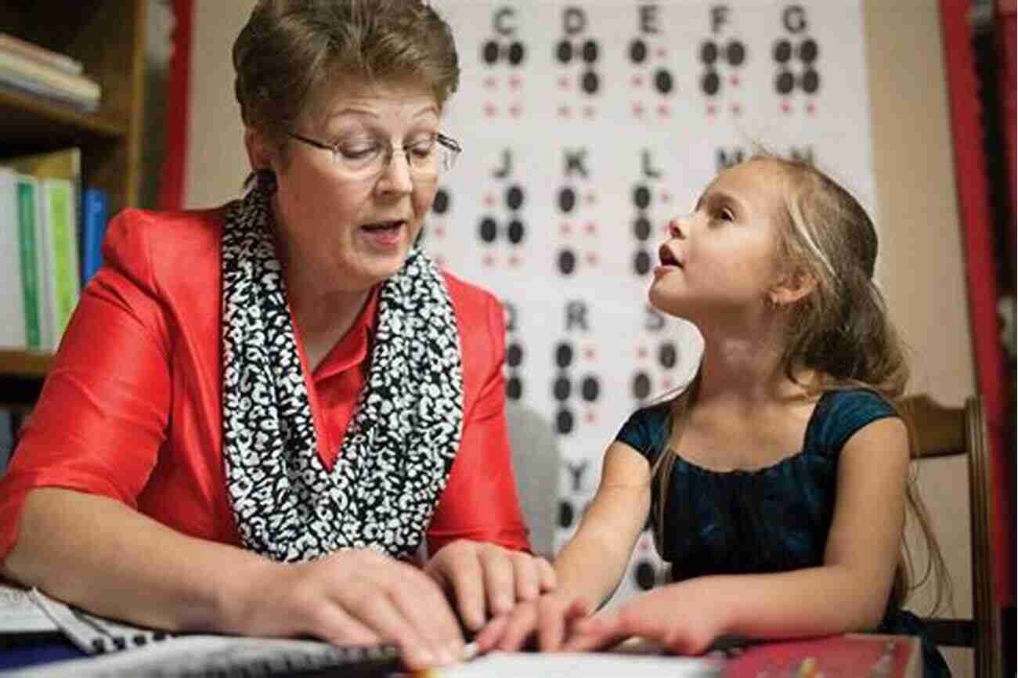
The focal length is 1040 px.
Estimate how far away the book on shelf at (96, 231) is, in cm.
154.4
